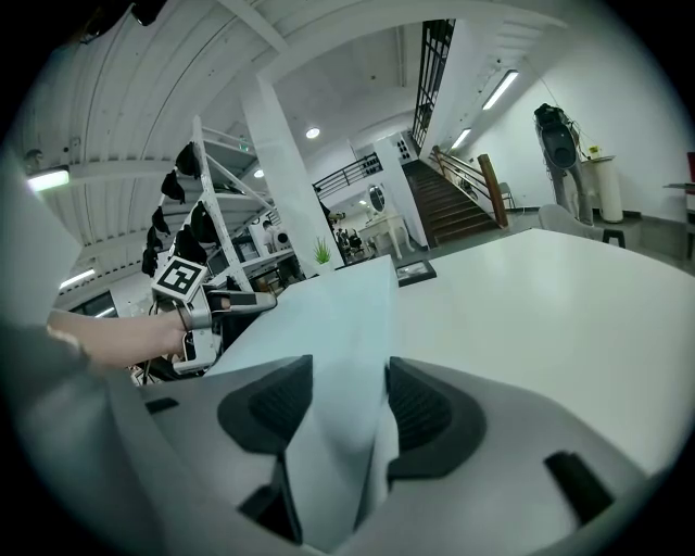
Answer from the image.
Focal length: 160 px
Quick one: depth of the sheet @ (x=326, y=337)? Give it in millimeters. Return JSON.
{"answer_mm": 130}
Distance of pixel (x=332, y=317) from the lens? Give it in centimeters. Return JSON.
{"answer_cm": 14.8}
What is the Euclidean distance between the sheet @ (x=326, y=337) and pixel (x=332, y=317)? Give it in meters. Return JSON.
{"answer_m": 0.022}
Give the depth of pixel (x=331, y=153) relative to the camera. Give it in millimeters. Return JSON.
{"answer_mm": 5452}
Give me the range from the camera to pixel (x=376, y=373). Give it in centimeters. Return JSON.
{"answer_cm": 9.6}
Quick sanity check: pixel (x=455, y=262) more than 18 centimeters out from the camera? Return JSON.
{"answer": true}
